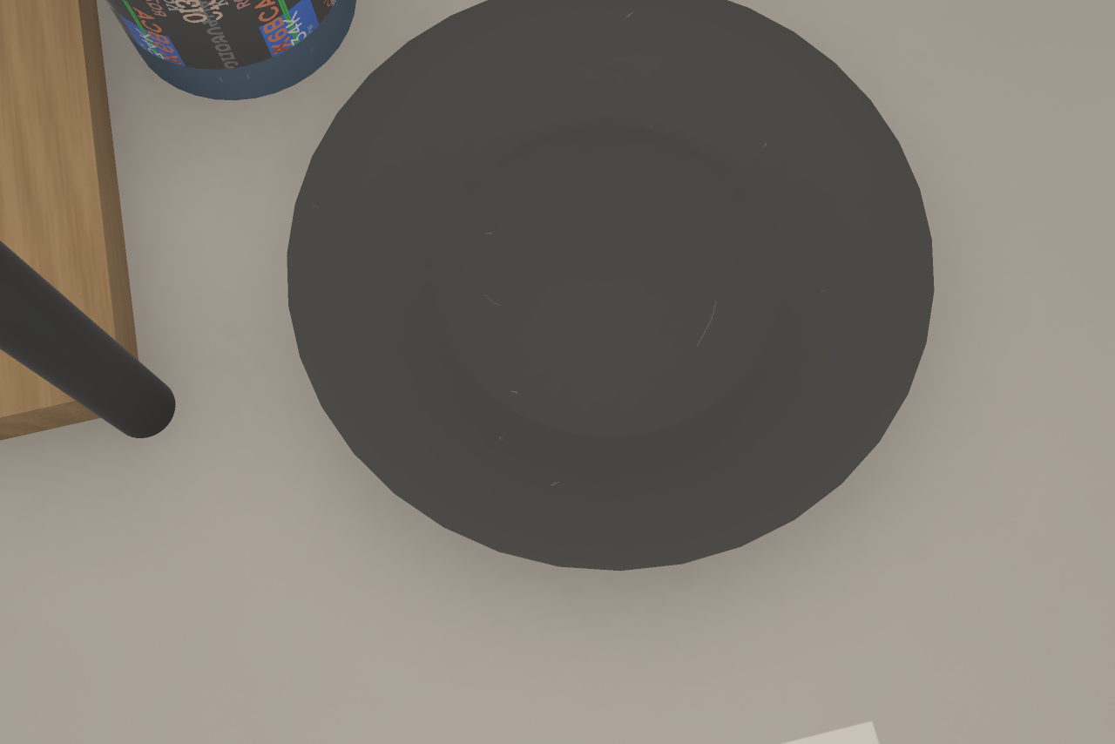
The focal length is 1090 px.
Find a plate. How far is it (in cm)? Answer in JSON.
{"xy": [610, 277], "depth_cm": 28.2}
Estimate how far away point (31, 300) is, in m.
0.204
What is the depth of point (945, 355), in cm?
27.8
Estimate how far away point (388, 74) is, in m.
0.285
